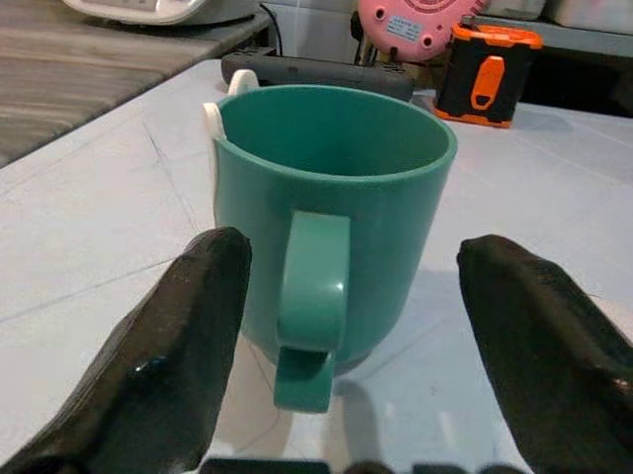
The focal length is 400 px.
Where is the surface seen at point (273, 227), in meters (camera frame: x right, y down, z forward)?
(-0.012, -0.001, 0.115)

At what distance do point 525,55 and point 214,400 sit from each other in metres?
0.418

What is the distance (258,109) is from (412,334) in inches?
4.64

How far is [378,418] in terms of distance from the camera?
0.149 metres

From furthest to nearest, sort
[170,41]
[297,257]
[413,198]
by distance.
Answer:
[170,41], [413,198], [297,257]

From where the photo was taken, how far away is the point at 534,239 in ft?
0.845

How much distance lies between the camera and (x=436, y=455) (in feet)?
0.461

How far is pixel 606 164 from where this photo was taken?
377 millimetres

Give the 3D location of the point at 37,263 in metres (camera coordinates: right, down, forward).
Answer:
(-0.133, 0.015, 0.191)

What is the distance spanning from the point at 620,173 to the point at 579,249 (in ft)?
0.550

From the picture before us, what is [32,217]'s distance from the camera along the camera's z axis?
0.217 metres

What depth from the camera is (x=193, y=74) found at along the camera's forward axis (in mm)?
444

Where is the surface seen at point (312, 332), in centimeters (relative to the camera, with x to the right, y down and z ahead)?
(-0.1, 2.1, 8.5)

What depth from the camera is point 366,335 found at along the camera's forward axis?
140 millimetres

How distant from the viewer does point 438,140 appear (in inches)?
5.62

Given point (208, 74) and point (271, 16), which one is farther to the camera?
point (271, 16)

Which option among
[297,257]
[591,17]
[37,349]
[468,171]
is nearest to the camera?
[297,257]

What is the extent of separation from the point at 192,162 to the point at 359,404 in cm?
20.5

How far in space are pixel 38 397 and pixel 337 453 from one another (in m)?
0.106

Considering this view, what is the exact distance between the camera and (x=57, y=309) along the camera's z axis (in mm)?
171

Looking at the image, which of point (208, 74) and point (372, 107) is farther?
point (208, 74)

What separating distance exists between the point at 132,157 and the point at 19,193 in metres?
0.071

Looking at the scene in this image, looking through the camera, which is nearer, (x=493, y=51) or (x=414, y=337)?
(x=414, y=337)
